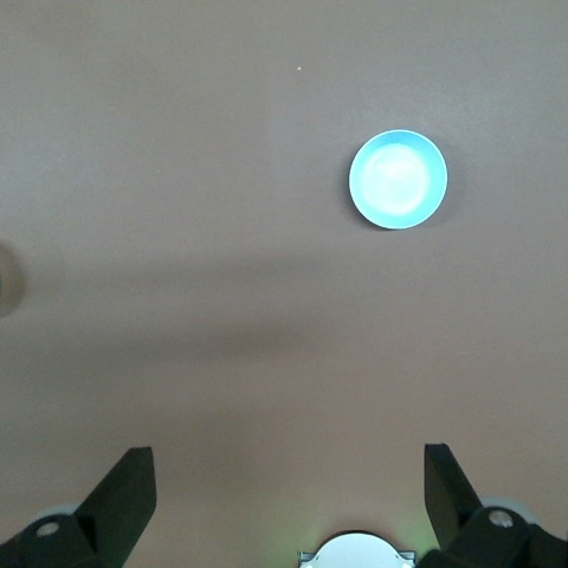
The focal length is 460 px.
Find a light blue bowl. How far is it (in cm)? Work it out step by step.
Location: (397, 176)
Endpoints: (398, 130), (398, 228)
Size in pixels = 228 - 130 = 98 px
True size ≈ 12.4 cm
Depth = focal length × true size / size in pixels = 460 × 12.4 / 98 = 58.2 cm
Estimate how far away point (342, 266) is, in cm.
63.9
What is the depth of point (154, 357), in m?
0.681
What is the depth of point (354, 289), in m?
0.645
